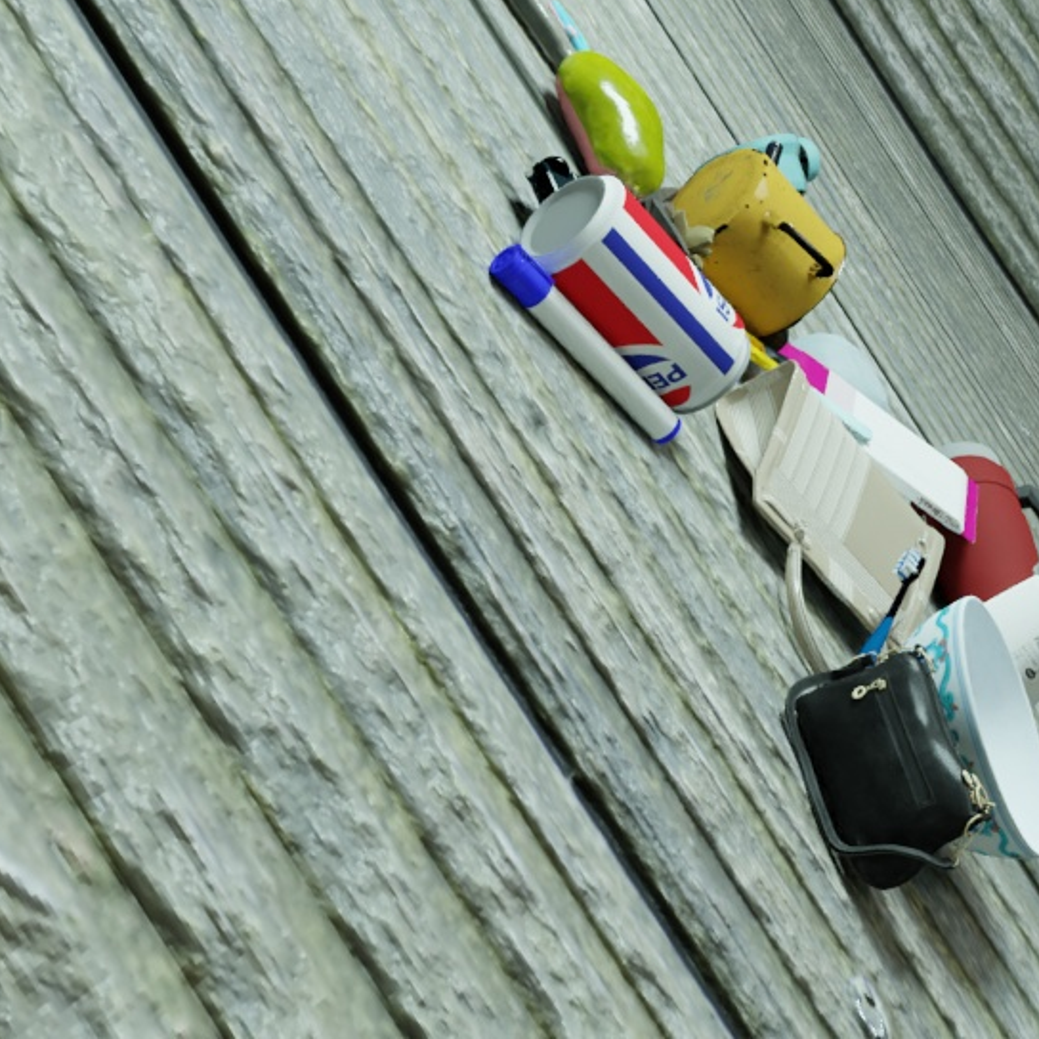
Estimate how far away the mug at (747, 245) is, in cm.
120.1
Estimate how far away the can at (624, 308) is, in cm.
95.7
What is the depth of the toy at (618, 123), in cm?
116.3
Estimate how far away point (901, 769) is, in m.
0.85
